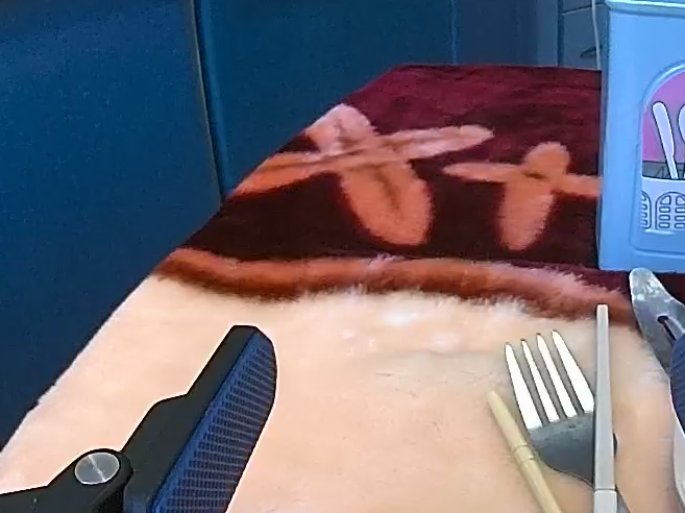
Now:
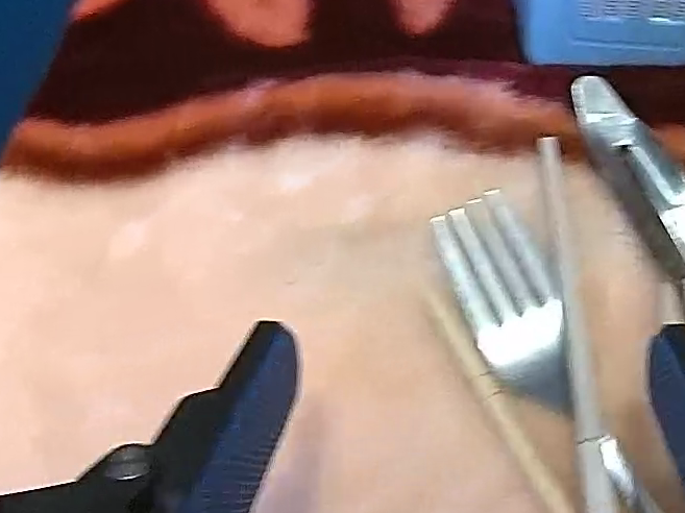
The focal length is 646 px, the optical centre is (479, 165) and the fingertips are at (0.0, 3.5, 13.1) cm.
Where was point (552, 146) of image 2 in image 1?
[604, 310]
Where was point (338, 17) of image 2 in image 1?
[452, 230]
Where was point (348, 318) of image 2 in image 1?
[423, 404]
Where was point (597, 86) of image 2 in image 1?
[646, 274]
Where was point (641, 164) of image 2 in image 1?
[675, 324]
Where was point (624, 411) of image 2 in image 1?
[640, 489]
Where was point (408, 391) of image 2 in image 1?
[459, 457]
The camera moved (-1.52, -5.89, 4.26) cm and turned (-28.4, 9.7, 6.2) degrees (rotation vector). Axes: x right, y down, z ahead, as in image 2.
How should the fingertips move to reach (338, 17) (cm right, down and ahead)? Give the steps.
Same point in image 1: (452, 230)
Lens distortion: small
Without the rotation = (452, 230) rotated by (28.4, -9.7, -6.2) degrees = (321, -98)
Disparity in y = -98 - 17 = -115 px
Pixels from centre = -98 - 165 = -263 px
Depth = (focal length * move down - pixels from centre * move ahead) / disparity = (646 * (-5.89) - (-263) * 4.26) / (-115) = (-3804.94 - (-1120.38)) / (-115) = -2684.56 / (-115) = 23.3 cm
Right of the camera: about -5.3 cm
Down from the camera: about -5.6 cm
Offset = (right, down, depth) - fingertips = (-5.3, -5.6, 23.3) - (0.0, 3.5, 13.1) = (-5.3, -9.1, 10.2) cm
Is that point where the fingertips would close? no
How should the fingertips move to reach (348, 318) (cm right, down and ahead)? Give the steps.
Same point in image 1: (423, 404)
Lens distortion: small
Without the rotation = (423, 404) rotated by (28.4, -9.7, -6.2) degrees = (323, 85)
Disparity in y = 85 - 318 = -233 px
Pixels from centre = 85 - 165 = -80 px
Depth = (focal length * move down - pixels from centre * move ahead) / disparity = (646 * (-5.89) - (-80) * 4.26) / (-233) = (-3804.94 - (-340.8)) / (-233) = -3464.14 / (-233) = 14.9 cm
Right of the camera = (x - centre x) * depth / focal length = (348 - 479) * 14.9 / 646 = -3.0 cm
Down from the camera = (y - centre y) * depth / focal length = (318 - 165) * 14.9 / 646 = 3.5 cm
Offset = (right, down, depth) - fingertips = (-3.0, 3.5, 14.9) - (0.0, 3.5, 13.1) = (-3.0, 0.0, 1.8) cm
Is that point where the fingertips would close? no
